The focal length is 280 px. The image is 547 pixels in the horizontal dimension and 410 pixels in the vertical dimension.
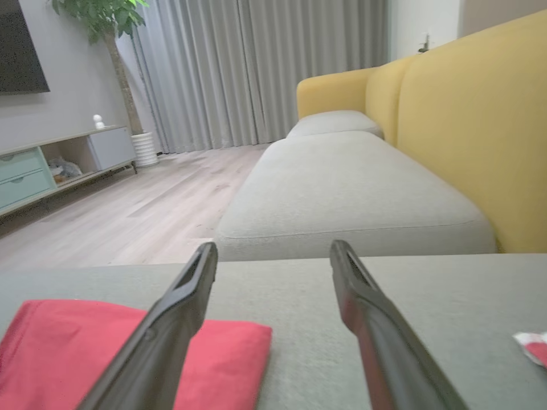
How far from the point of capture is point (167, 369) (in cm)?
6.3

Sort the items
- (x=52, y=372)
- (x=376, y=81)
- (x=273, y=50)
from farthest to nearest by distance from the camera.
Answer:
(x=273, y=50)
(x=376, y=81)
(x=52, y=372)

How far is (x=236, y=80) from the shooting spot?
3.501 metres

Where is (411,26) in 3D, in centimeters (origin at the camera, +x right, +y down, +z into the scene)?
(104.1, -135.1, 220.1)

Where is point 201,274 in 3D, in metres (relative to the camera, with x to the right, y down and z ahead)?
(-0.024, 0.023, 0.091)

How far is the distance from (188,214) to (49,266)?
706 mm

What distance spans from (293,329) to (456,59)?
86.8 cm

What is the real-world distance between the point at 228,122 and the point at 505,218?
351.1 centimetres

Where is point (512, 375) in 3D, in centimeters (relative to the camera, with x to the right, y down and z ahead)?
(17.0, 12.0, 18.4)

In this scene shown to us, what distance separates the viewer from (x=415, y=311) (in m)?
0.256

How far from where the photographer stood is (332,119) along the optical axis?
2.049m

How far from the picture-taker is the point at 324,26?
124.02 inches

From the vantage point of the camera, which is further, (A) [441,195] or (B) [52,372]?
(A) [441,195]

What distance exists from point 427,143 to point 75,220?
6.735 ft

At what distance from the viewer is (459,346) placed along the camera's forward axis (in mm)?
212

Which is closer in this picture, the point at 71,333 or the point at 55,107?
the point at 71,333

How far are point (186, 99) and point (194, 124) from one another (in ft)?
1.023

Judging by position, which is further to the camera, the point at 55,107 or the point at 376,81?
the point at 55,107

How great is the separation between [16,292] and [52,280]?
4.6 cm

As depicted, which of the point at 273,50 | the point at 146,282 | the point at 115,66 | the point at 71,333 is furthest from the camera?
the point at 273,50

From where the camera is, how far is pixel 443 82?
0.828 meters

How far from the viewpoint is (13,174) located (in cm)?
176.4

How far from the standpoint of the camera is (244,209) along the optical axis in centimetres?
63.7
